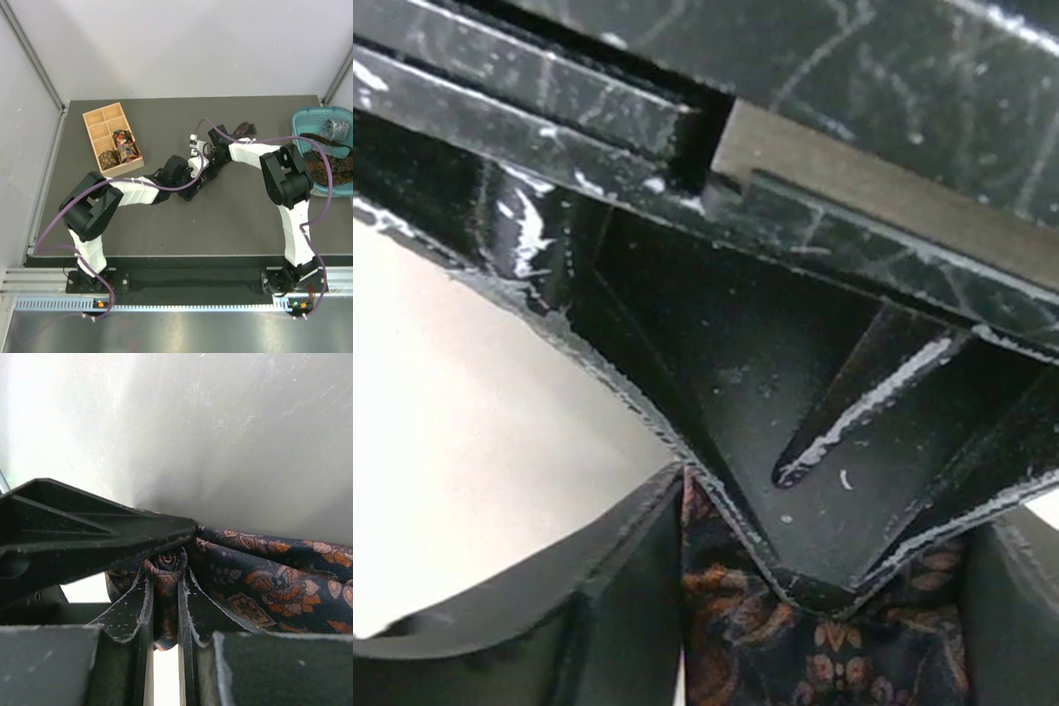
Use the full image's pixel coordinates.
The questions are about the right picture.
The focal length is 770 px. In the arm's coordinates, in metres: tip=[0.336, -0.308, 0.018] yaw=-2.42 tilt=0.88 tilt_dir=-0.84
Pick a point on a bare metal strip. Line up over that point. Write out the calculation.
Bare metal strip: pixel (905, 205)
Going straight down, the gripper lands at: (821, 482)
Gap right in the picture ≈ 0.009 m
Gap up in the picture ≈ 0.031 m
Picture right, in the arm's axes = (cos(yaw), sin(yaw)) = (cos(-2.42), sin(-2.42)) = (-0.751, -0.661)
Picture up, in the arm's axes = (-sin(yaw), cos(yaw)) = (0.661, -0.751)
Move = gap right × picture right + gap up × picture up = 0.009 × (-0.751, -0.661) + 0.031 × (0.661, -0.751) = (0.014, -0.029) m
Target = tip + move = (0.336, -0.308) + (0.014, -0.029) = (0.350, -0.337) m
Distance to move = √(0.014² + (-0.029)²) = 0.032 m
Already lined up (within 0.02 m)? 0.032 ≥ 0.02, so no
